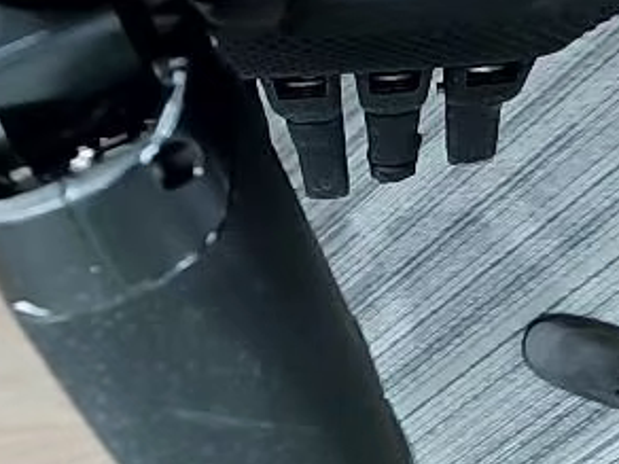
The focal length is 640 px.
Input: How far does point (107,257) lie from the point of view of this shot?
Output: Looks like 5.9 centimetres.
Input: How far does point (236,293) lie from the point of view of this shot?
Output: Looks like 6.5 centimetres.
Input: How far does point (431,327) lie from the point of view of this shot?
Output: Looks like 61.4 centimetres.
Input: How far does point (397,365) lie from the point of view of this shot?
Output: Looks like 62.5 centimetres.
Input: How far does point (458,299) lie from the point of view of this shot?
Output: Looks like 60.6 centimetres.
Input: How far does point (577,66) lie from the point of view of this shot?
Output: Looks like 58.2 centimetres.
